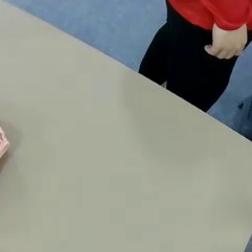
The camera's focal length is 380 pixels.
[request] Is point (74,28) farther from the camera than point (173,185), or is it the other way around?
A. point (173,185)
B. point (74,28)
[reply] B.
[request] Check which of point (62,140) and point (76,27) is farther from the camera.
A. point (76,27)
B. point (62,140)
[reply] A.
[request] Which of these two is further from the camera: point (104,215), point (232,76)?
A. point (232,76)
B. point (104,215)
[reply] A.
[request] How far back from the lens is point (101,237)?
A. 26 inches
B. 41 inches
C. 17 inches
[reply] A.
